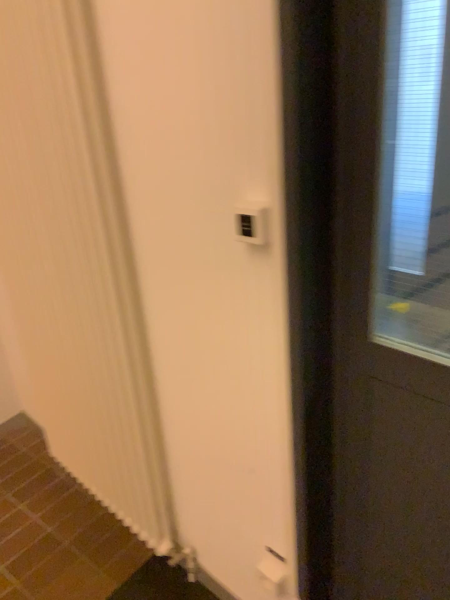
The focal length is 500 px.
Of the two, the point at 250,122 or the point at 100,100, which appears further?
the point at 100,100

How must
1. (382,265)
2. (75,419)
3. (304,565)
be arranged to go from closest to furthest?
1. (382,265)
2. (304,565)
3. (75,419)

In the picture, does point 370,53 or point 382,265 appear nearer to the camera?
point 370,53

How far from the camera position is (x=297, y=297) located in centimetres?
98

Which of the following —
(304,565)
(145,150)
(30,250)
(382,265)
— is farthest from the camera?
(30,250)

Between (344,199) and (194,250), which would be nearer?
(344,199)

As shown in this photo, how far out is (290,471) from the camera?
1.16 m

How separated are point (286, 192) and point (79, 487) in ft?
5.60

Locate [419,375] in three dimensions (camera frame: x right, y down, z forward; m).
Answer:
(0.37, 0.15, 0.94)

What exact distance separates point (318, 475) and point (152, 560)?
897 mm

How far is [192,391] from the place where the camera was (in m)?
1.32

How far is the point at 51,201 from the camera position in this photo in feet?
4.34

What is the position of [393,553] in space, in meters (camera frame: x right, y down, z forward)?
(0.39, 0.60, 1.15)

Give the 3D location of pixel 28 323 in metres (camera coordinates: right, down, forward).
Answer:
(-0.68, 0.10, 1.73)

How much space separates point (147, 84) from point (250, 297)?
19.3 inches

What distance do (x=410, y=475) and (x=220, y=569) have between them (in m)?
0.85

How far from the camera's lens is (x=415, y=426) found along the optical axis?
991 millimetres

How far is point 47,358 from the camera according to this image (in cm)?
177

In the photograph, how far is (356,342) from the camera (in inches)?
38.8

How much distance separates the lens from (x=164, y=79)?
1.01 metres

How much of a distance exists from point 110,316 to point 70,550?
40.1 inches

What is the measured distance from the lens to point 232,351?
1140 millimetres

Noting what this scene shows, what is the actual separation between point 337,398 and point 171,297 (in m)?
0.46
